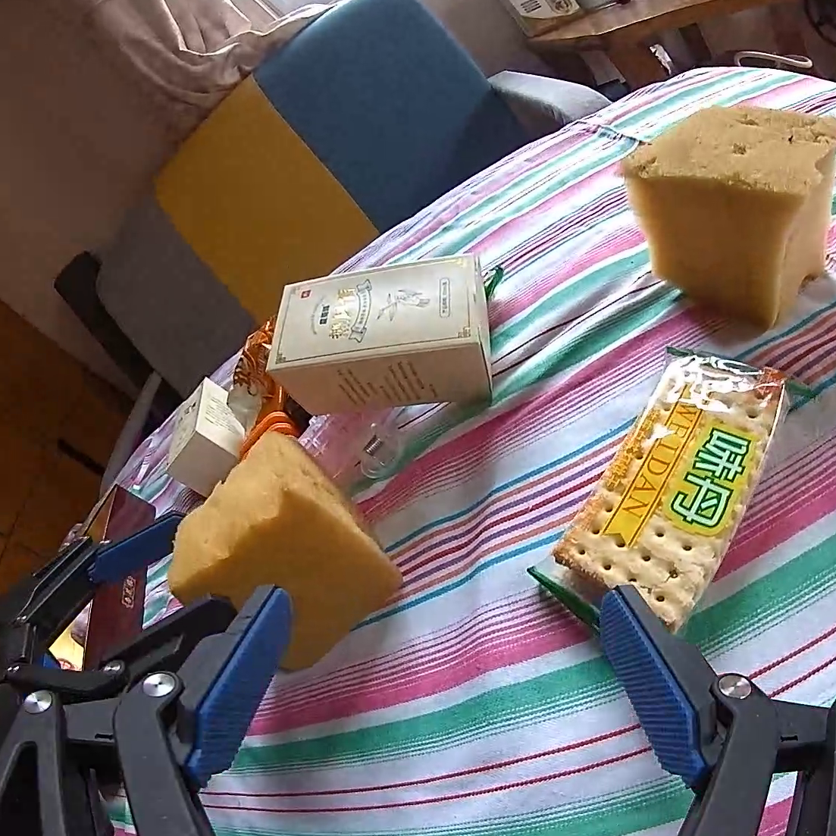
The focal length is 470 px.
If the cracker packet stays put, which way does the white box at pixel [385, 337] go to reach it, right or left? Right.
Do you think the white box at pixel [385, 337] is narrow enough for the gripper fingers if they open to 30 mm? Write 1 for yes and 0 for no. 0
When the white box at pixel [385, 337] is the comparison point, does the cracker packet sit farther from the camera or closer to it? Closer.
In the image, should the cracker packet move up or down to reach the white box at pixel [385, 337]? Up.
